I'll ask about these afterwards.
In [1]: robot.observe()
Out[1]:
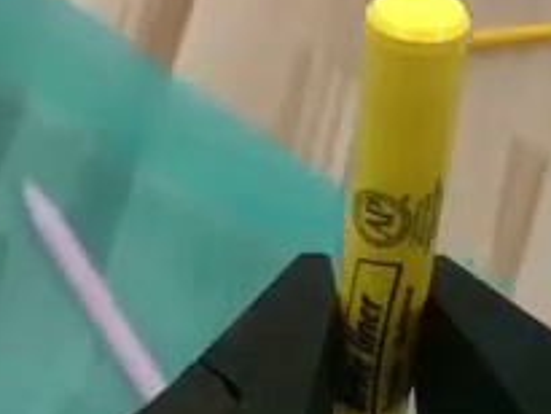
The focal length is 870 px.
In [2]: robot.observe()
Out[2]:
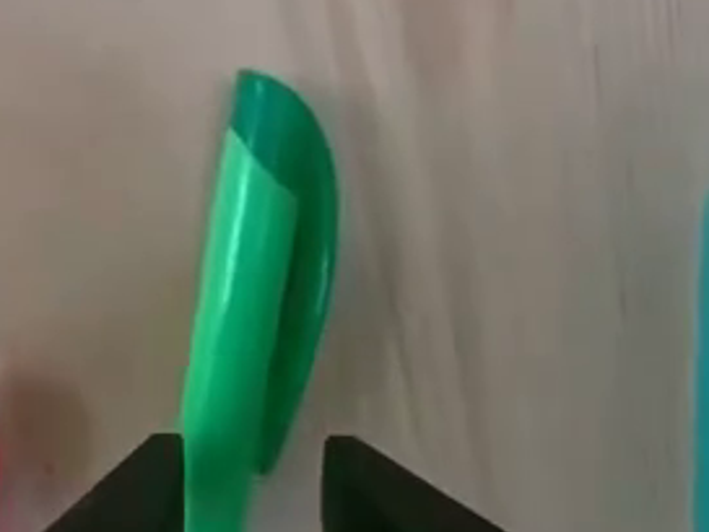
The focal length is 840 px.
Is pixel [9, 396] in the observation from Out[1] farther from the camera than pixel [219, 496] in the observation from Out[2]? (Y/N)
Y
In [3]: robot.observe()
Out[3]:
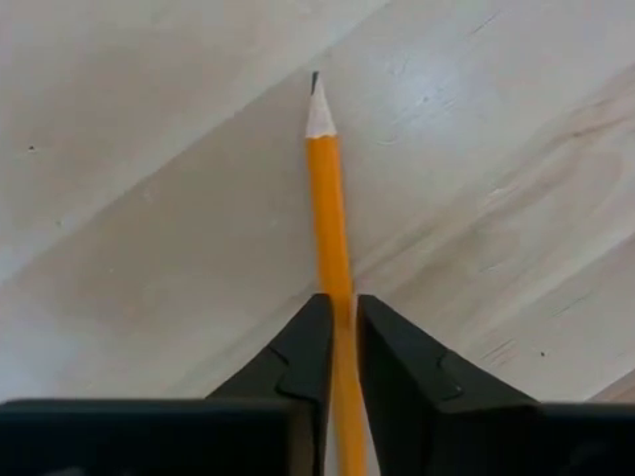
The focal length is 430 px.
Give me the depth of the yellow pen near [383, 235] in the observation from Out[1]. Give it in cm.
8.9 cm
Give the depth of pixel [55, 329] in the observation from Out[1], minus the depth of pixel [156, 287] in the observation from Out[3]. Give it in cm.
17.7 cm
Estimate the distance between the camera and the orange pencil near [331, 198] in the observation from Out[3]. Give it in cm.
10.5 cm
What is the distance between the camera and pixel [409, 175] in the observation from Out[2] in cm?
12.4 cm
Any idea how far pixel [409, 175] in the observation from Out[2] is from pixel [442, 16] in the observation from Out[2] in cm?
2.2 cm
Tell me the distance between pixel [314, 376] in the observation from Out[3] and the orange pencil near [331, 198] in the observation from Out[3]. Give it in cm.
5.0 cm
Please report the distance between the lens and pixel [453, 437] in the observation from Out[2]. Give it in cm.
13.1 cm
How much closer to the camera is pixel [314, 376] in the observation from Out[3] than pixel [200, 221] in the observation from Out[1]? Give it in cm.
25.2 cm
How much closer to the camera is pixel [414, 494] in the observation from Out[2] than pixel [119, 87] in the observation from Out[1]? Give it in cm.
21.3 cm
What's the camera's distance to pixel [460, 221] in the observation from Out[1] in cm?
40.1 cm
